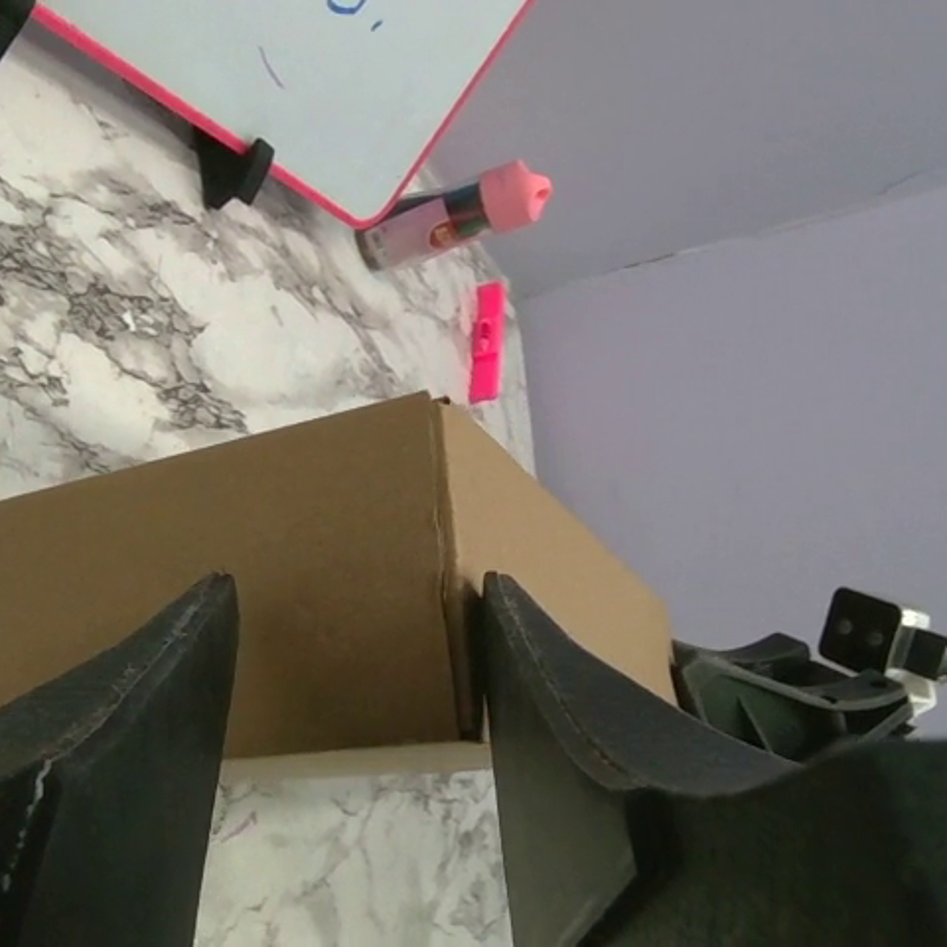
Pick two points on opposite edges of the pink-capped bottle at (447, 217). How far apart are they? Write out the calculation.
Physical size ≈ 13.6 cm
Opposite edges: (360, 247), (551, 182)
Size in the image = sqrt((551 - 360)^2 + (247 - 182)^2) = 202 px
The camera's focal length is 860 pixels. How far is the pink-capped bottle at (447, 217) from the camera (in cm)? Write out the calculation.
Distance from the camera = focal length * physical size / size in the image = 860 * 13.6 / 202 = 57.9 cm
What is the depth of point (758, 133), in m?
0.775
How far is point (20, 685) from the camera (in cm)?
16.9
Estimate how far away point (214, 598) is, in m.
0.129
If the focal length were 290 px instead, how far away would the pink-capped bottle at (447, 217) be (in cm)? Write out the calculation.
Distance from the camera = focal length * physical size / size in the image = 290 * 13.6 / 202 = 19.5 cm
